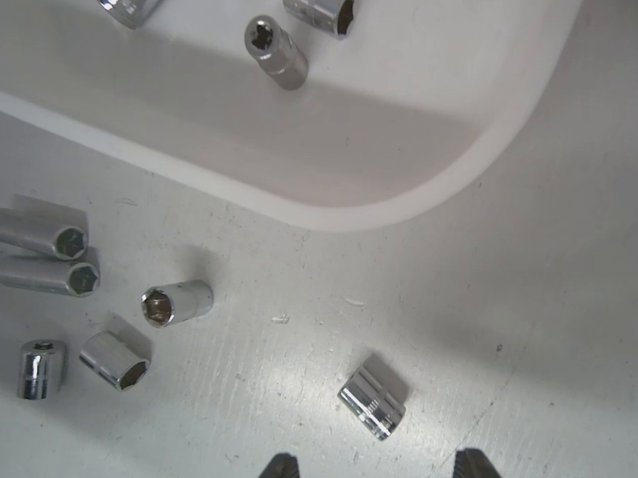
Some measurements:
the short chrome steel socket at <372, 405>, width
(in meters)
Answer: 0.017m
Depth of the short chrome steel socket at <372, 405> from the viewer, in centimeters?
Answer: 15.1cm
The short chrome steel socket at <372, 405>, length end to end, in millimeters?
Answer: 27mm
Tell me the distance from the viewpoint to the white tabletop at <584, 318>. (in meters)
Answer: 0.133m
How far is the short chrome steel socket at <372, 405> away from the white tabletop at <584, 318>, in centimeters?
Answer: 9.0cm
